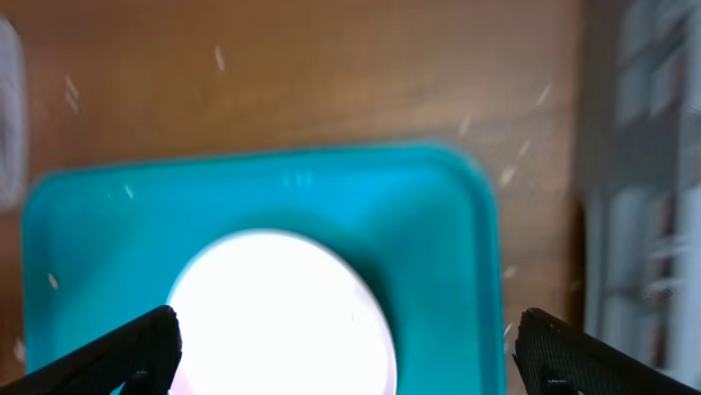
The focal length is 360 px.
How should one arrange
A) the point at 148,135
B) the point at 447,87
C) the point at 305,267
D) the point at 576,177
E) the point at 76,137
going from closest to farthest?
the point at 576,177 < the point at 447,87 < the point at 305,267 < the point at 148,135 < the point at 76,137

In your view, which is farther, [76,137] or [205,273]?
[76,137]

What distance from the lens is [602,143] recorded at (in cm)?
19.6

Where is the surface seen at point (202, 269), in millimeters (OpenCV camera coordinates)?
(-116, 58, 282)

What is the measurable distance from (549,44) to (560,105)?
0.042 metres

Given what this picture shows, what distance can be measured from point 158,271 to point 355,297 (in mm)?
175

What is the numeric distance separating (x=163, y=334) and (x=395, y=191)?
0.190m

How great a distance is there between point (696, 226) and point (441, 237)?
13.3 centimetres

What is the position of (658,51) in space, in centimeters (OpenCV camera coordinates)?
(14.0, -6.5, 15.8)

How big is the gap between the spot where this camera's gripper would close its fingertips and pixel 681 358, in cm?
13.8

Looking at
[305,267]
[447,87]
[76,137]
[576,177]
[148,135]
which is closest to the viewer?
[576,177]

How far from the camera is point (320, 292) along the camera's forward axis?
0.268 metres

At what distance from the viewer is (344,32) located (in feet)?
0.879

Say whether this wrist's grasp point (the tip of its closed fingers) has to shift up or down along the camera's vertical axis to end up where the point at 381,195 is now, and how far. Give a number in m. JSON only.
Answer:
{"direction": "up", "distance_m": 0.035}

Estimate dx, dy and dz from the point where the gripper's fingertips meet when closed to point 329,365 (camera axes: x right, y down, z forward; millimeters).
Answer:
(-13, 93, 172)

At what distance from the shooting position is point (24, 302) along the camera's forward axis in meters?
0.329

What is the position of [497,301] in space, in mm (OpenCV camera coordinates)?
(100, 70, 235)

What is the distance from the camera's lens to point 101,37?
1.066ft

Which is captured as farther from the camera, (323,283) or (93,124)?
(93,124)

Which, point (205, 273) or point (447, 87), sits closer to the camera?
point (447, 87)

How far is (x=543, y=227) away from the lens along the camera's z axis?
0.233 meters

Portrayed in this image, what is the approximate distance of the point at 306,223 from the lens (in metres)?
0.272

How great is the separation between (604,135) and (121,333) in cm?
23.6

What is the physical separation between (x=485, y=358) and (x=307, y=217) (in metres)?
0.159

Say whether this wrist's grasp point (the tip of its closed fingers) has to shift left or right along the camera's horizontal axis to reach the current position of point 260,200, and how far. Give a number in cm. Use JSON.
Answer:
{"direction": "left", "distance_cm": 6.9}

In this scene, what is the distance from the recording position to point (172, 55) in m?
0.306

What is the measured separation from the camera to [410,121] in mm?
256
